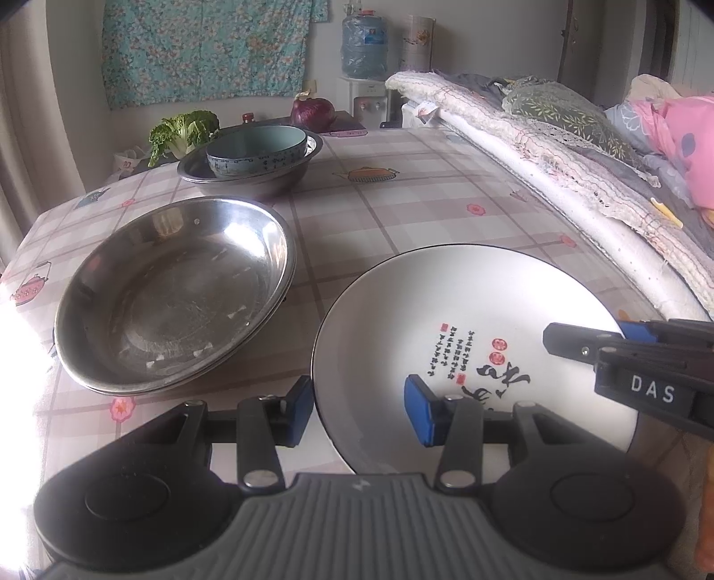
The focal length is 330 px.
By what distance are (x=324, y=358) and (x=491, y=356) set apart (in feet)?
0.325

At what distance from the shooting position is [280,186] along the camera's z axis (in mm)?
321

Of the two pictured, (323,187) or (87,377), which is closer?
(87,377)

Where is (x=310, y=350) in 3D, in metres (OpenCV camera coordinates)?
(-0.030, 0.029, 0.204)

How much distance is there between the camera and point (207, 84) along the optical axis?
1.471m

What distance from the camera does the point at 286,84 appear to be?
1.630 meters

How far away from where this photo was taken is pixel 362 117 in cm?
172.3

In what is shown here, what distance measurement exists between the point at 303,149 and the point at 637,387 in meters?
0.342

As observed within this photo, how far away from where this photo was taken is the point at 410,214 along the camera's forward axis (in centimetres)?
31.6

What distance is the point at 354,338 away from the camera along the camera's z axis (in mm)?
176

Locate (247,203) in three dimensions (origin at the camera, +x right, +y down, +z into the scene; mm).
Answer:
(-93, -84, 257)

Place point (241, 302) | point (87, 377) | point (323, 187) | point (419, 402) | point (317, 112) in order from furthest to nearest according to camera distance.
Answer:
point (317, 112) → point (323, 187) → point (241, 302) → point (87, 377) → point (419, 402)

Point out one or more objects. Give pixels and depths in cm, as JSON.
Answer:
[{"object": "white plate", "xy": [446, 304], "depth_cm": 20.5}, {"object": "steel basin", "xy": [178, 295], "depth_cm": 23.4}, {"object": "tabletop", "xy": [424, 192], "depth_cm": 35.1}]

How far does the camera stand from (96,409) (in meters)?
0.162

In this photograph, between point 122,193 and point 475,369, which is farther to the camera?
point 122,193

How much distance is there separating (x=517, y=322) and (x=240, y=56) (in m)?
2.040

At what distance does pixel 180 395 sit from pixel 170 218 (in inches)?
6.38

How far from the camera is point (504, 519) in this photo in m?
0.045
